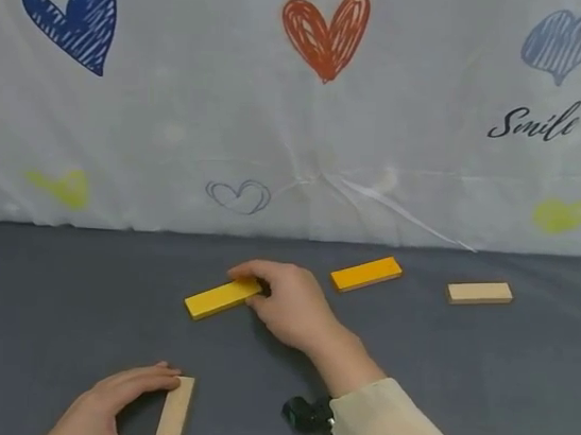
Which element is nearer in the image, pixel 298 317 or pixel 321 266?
pixel 298 317

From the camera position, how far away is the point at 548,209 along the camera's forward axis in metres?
0.599

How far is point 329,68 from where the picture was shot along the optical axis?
0.465m

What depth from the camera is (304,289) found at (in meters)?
0.532

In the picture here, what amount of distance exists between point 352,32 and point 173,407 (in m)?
0.427

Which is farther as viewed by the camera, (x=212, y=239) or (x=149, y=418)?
(x=212, y=239)

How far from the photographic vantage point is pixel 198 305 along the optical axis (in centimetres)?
58.5

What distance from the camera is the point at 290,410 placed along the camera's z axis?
48.8 cm

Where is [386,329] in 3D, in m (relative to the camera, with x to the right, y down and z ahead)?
(0.115, 0.148, 0.588)

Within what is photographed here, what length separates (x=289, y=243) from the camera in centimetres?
69.1

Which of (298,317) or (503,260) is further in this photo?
(503,260)

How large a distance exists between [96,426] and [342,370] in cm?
23.4

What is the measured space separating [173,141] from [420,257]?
1.144 ft

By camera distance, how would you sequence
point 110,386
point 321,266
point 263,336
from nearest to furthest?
point 110,386 < point 263,336 < point 321,266

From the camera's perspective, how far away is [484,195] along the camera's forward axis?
1.925 feet

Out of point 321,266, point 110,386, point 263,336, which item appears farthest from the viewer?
point 321,266

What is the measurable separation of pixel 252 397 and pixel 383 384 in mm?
164

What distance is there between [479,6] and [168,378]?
0.463m

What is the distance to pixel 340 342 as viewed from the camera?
493mm

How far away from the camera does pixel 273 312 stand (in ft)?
1.713

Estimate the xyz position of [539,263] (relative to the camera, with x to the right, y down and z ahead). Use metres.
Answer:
(0.321, 0.067, 0.651)

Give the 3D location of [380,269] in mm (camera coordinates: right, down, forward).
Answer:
(113, 72, 631)

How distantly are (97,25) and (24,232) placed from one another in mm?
383
